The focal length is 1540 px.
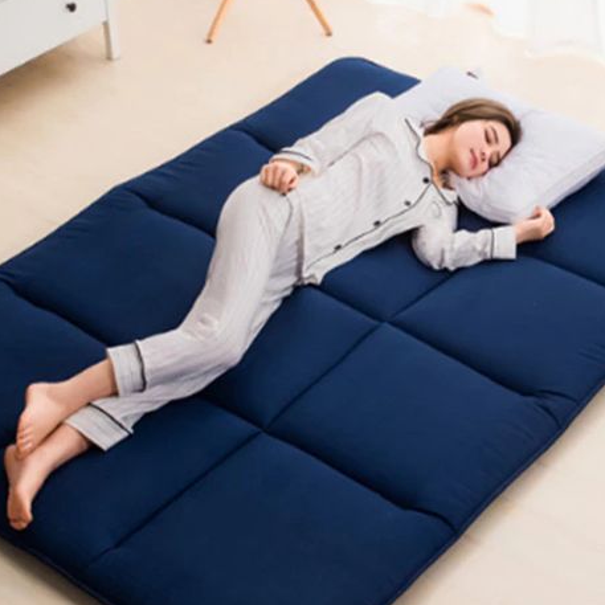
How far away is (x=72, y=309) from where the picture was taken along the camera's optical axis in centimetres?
308

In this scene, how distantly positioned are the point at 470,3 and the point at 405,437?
192cm

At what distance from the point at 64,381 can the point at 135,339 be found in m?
0.25

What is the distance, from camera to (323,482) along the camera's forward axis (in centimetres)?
266

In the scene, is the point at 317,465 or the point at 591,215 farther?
the point at 591,215

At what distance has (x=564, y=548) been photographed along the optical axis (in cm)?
265

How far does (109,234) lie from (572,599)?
4.20ft

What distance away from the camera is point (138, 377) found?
2.75 metres

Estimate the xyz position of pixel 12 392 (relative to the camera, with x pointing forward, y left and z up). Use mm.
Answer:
(2867, 538, -167)

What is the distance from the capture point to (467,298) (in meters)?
3.06

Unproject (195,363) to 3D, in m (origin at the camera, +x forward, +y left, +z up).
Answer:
(2.79, 0.19, -0.11)

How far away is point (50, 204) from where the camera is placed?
3541mm

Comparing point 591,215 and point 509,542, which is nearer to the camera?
point 509,542

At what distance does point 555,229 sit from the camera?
325cm

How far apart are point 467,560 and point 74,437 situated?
71 centimetres

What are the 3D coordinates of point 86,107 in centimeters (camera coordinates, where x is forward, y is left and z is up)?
(391, 55, 49)

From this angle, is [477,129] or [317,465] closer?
[317,465]

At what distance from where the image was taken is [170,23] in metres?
4.29

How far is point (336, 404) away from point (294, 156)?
0.57m

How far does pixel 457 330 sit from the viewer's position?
2.98 m

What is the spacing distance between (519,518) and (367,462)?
0.28m
